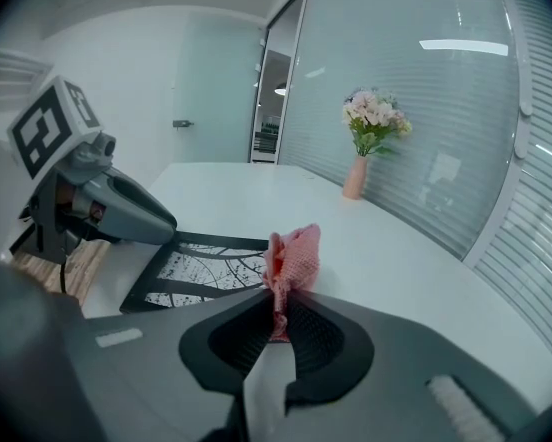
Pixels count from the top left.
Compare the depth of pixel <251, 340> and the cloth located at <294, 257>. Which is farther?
The cloth located at <294, 257>
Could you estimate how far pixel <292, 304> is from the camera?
3.8 inches
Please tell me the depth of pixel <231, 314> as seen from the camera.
2.8 inches
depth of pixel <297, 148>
30.9 inches
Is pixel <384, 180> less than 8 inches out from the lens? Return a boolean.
False
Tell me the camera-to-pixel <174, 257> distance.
5.6 inches
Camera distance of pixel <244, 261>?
6.2 inches
